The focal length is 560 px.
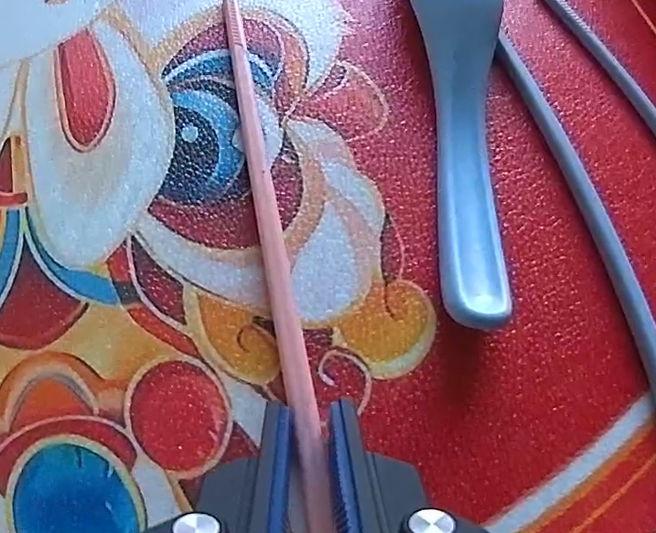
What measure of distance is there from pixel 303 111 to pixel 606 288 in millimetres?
102

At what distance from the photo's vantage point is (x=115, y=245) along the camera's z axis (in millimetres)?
141

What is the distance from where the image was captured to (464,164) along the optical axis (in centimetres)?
15.0

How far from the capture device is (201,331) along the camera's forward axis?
0.136 metres

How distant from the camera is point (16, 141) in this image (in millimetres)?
149

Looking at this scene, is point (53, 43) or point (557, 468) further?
point (53, 43)

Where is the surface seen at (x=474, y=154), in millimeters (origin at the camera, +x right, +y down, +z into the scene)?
(41, -31, 152)

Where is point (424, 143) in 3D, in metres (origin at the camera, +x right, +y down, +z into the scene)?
(0.028, -0.036, 0.159)

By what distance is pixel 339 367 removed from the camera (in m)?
0.136

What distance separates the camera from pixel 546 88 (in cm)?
17.2

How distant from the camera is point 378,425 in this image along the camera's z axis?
0.132 meters

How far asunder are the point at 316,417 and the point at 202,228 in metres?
0.057

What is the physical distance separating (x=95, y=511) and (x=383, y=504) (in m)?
0.075

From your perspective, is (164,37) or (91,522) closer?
(91,522)

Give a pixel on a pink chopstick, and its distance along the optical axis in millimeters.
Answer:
[267, 207], 145 millimeters

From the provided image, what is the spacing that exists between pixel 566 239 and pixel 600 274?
0.57 inches

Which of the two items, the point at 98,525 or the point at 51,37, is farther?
the point at 51,37

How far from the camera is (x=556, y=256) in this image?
151mm
